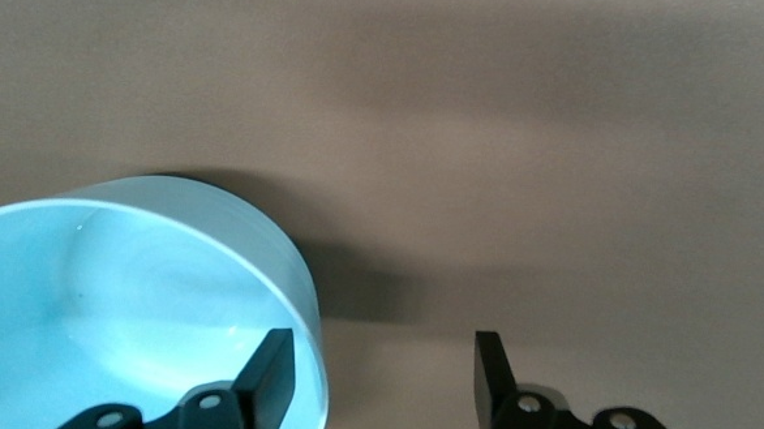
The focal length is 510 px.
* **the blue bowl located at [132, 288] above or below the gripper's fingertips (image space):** above
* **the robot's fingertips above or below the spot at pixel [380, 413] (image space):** above
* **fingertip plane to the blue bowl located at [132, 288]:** 1.9 centimetres
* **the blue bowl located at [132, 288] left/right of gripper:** left
